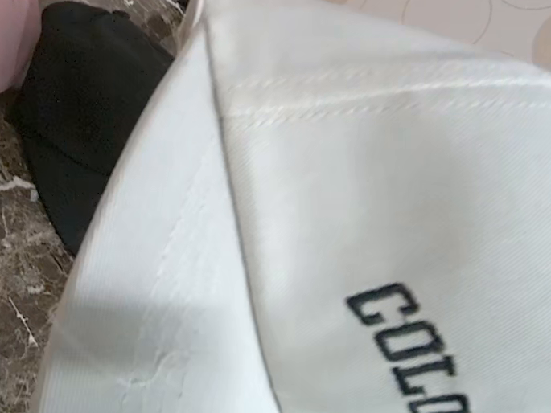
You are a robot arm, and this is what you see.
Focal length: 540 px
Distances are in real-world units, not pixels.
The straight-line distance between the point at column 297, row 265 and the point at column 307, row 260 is 3 mm.
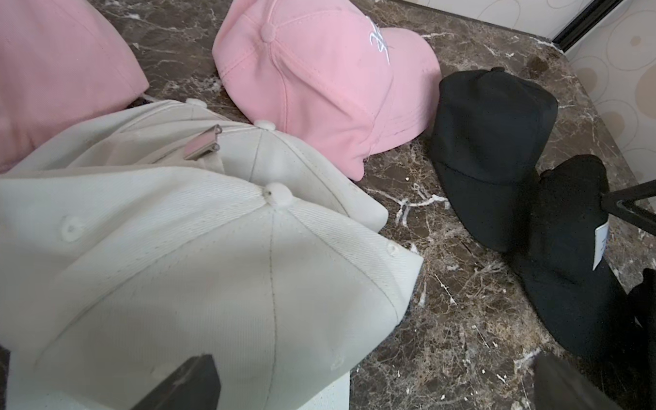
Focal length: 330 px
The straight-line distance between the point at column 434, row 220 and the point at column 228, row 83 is 240 mm.
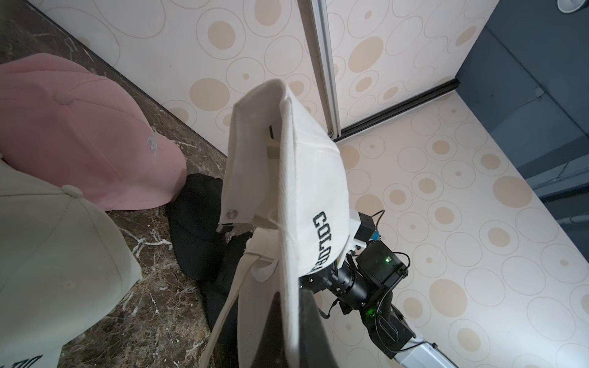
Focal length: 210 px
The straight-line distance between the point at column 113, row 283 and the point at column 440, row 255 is 846 mm.
